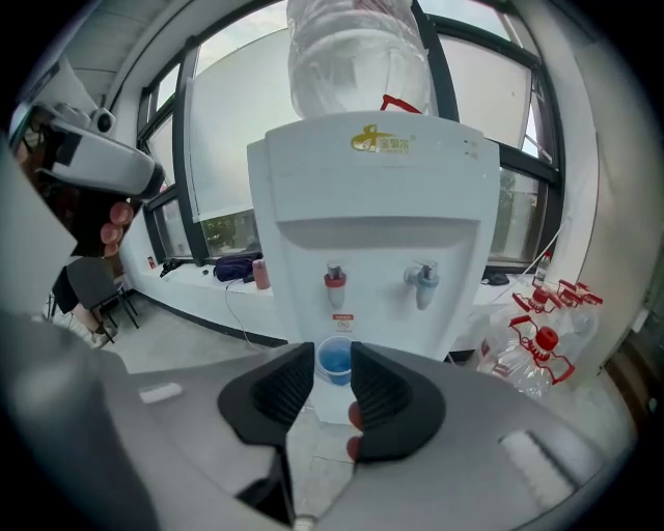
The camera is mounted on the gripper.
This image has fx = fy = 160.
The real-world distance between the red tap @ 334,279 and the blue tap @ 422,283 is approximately 98 mm.
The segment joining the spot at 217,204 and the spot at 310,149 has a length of 1177 mm.
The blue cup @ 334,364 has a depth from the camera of 265 mm.
